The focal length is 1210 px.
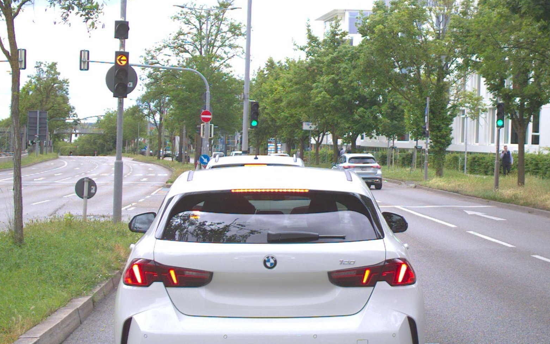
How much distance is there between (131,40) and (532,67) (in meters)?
19.2

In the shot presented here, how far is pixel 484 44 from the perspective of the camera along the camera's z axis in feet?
128

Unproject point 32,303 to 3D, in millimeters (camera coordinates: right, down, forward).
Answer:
(-2153, 1161, 10794)

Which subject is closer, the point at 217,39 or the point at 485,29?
the point at 485,29

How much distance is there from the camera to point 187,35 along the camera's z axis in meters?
79.4

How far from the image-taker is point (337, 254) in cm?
649

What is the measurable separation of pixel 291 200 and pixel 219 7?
7174 centimetres

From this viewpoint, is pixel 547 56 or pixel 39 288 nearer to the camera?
pixel 39 288

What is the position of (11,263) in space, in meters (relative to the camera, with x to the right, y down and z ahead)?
(-3.06, 1.05, 14.15)

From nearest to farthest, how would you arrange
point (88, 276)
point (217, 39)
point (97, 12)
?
point (88, 276) → point (97, 12) → point (217, 39)

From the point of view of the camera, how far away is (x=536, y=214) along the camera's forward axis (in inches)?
1266

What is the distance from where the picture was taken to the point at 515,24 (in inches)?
1520

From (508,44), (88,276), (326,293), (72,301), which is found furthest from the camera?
(508,44)

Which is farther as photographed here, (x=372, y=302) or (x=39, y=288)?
(x=39, y=288)

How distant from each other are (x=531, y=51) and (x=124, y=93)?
62.9 feet

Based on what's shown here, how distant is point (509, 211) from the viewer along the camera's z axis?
3435 centimetres

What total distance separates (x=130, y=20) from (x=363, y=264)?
654 inches

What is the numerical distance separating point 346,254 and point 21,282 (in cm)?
672

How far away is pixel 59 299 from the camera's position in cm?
1116

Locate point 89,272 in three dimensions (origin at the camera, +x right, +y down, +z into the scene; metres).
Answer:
(-2.06, 1.11, 13.50)

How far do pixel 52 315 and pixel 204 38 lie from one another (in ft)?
218

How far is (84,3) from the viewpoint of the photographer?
15.4 meters

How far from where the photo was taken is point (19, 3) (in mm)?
15748
